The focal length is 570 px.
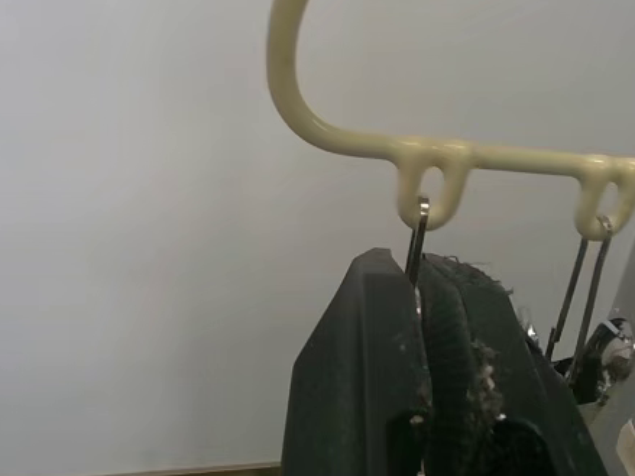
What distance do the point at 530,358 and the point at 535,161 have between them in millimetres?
78

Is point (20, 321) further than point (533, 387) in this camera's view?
Yes

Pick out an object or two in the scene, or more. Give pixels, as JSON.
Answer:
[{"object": "end clip", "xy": [417, 248]}]

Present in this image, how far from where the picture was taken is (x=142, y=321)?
852mm

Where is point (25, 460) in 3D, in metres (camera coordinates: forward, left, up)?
(0.914, 0.449, -0.344)

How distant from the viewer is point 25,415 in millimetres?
883

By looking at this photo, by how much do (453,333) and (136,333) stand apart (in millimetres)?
842

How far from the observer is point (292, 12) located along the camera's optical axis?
4.17 inches

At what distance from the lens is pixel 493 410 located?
0.208ft

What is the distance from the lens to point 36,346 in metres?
0.842

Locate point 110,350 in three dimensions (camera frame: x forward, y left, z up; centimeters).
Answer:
(86.2, 30.1, -16.5)

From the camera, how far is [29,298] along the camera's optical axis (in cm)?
81.5

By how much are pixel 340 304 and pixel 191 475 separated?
3.290 ft

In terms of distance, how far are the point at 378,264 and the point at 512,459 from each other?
0.114ft

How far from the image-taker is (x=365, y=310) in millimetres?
75

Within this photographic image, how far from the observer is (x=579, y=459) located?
0.061m
